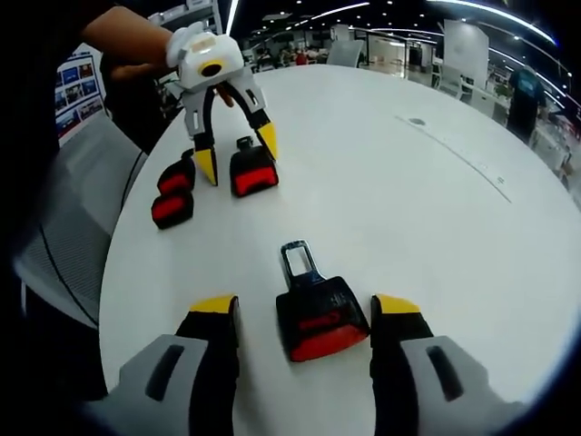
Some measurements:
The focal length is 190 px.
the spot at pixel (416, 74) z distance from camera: 329.0 centimeters
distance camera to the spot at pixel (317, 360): 10.6 centimeters
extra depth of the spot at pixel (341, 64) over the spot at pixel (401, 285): 109.1 centimeters
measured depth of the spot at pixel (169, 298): 14.5 centimeters
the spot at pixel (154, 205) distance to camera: 18.8 centimeters
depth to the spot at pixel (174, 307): 13.9 centimeters
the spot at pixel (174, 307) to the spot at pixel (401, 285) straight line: 20.6 centimeters
